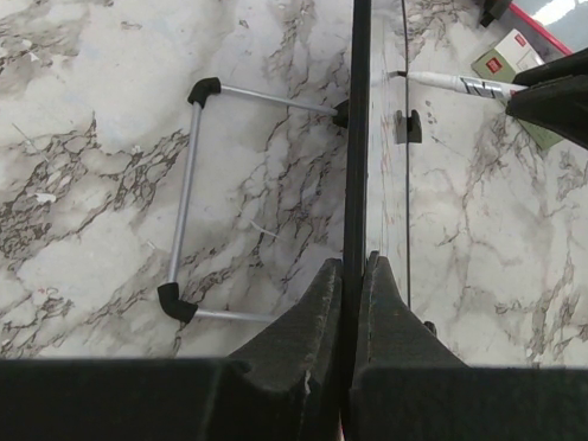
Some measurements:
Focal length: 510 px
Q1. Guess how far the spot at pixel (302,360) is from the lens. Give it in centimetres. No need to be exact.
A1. 8 centimetres

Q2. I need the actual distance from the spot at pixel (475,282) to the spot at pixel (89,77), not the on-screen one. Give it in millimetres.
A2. 299 millimetres

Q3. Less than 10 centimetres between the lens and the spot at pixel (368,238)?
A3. Nope

